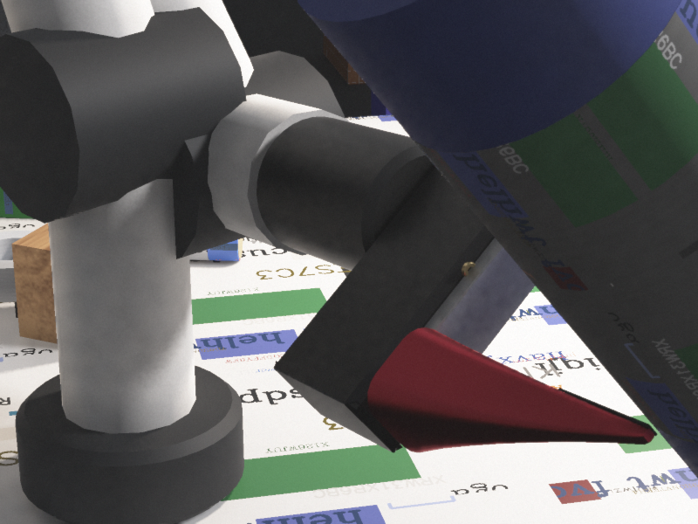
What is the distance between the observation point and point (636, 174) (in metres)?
0.35

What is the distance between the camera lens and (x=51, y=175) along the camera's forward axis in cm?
60.0

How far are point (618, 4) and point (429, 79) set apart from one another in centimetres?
4.0

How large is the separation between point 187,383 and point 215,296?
20.6 cm

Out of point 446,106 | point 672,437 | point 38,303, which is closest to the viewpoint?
point 446,106

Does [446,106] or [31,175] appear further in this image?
[31,175]

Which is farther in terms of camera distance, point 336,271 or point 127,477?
point 336,271

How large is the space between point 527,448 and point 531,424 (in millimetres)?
270

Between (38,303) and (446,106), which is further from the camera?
(38,303)

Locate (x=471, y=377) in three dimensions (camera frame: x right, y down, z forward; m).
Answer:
(0.034, 0.033, 0.465)

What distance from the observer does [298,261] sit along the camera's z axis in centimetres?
91.0

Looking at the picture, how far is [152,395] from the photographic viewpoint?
650 mm

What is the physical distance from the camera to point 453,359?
0.47 metres

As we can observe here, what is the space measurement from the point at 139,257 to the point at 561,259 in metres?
0.29

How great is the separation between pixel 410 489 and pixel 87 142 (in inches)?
8.02

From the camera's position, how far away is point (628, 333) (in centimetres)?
38.2

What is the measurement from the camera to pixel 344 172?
0.55 meters

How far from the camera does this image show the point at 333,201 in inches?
21.62

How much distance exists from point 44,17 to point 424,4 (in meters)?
0.31

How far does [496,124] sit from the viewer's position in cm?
34.0

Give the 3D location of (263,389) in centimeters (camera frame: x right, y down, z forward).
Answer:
(-4.0, 5.9, 76.6)

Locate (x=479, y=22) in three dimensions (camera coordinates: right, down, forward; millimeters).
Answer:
(25, -47, 322)

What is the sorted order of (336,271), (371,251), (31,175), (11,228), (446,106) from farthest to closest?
(11,228) > (336,271) > (31,175) > (371,251) > (446,106)
